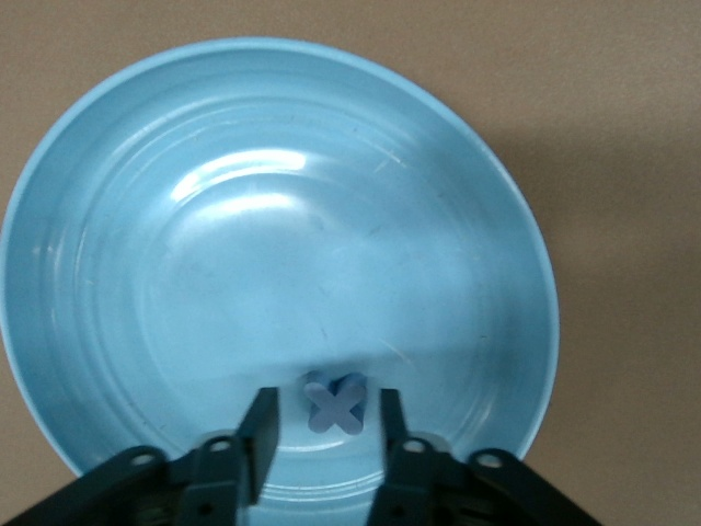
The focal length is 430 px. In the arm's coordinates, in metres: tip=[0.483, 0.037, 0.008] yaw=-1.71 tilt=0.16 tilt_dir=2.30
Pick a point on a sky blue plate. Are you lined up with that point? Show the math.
Sky blue plate: pixel (254, 213)
Spot straight below the gripper: (329, 421)
Offset right in the image ≈ -0.026 m
Offset up in the image ≈ 0.083 m
Image right, in the arm's axes = (cos(yaw), sin(yaw)) = (cos(-1.71), sin(-1.71)) = (-0.139, -0.990)
Image up, in the arm's axes = (-sin(yaw), cos(yaw)) = (0.990, -0.139)
Move = offset right × image right + offset up × image up = -0.026 × (-0.139, -0.990) + 0.083 × (0.990, -0.139) = (0.086, 0.014) m
New position = tip + move = (0.483, 0.037) + (0.086, 0.014) = (0.569, 0.051) m
Distance to move = √(0.086² + 0.014²) = 0.087 m
Lined up (within 0.02 m)? 0.087 ≥ 0.02, so no
